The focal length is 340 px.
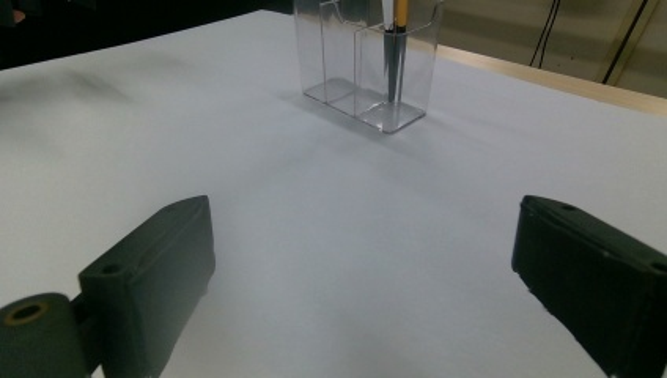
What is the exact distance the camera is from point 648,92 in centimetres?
116.7

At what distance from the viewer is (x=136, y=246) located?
0.067 m

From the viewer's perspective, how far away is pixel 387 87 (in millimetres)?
276

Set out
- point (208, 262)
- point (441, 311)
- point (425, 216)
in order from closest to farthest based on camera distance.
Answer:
point (208, 262) → point (441, 311) → point (425, 216)

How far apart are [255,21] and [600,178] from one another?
1.882 feet

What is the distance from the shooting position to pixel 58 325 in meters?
0.051

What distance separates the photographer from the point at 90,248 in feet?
0.706

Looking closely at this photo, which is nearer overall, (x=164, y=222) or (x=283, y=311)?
(x=164, y=222)

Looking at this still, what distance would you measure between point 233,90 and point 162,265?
0.351 meters

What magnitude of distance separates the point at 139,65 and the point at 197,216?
47.5 cm

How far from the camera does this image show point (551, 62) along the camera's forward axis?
4.291ft

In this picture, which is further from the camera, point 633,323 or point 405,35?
point 405,35

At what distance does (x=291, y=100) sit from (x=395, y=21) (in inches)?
6.01

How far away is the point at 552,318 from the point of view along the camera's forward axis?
0.547 ft

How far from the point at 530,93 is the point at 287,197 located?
280mm

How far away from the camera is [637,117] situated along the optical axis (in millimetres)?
309

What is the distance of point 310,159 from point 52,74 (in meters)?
0.409

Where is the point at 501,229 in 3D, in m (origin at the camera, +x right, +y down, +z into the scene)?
(0.105, 0.025, 0.213)

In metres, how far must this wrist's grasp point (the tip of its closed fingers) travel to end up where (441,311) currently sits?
0.094

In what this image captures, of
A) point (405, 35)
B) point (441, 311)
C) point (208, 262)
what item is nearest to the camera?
point (208, 262)

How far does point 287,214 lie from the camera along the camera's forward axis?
0.756ft

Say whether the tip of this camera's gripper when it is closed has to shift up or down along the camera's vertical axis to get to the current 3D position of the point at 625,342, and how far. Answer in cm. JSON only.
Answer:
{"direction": "down", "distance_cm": 2.2}

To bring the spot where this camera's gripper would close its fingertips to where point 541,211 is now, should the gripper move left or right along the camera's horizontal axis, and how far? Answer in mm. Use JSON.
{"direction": "right", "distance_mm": 43}

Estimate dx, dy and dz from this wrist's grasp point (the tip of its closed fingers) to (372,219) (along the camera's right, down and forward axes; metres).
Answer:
(0.017, 0.014, 0.111)

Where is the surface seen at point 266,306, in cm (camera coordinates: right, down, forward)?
(-3.5, 6.2, 17.9)

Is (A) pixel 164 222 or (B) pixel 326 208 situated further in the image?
(B) pixel 326 208

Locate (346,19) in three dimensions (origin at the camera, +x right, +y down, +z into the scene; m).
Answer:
(0.012, -0.142, 0.287)
